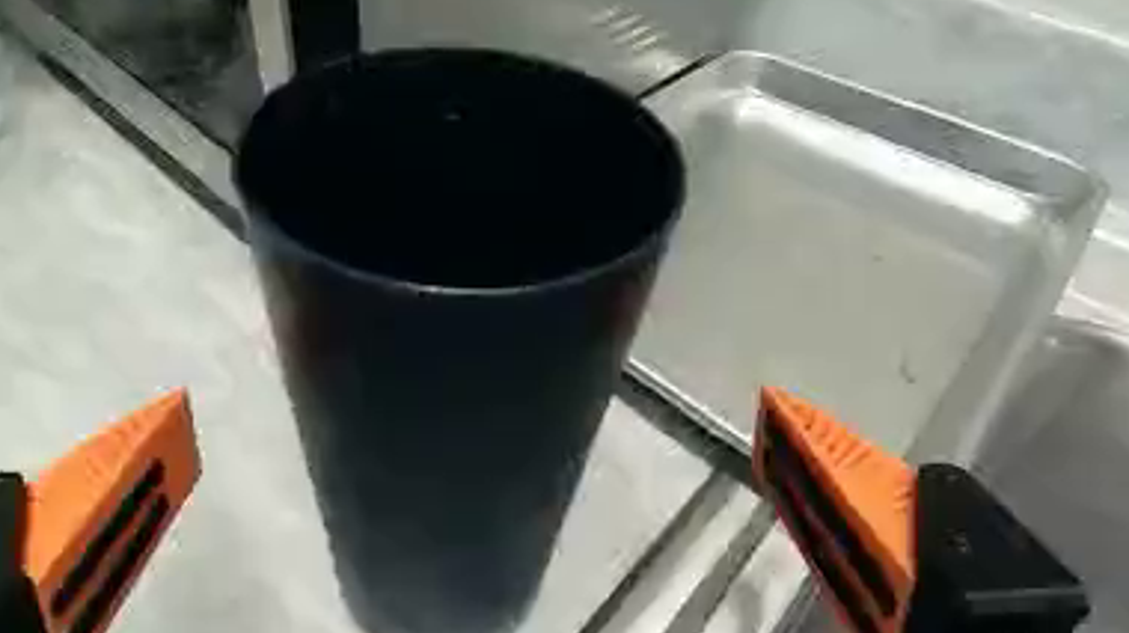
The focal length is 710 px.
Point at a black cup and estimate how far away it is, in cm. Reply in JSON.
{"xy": [459, 212], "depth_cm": 19.2}
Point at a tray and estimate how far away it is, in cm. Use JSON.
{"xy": [874, 251], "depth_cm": 37.2}
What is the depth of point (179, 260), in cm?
35.5
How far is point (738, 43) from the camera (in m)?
0.51
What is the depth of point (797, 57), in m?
0.51
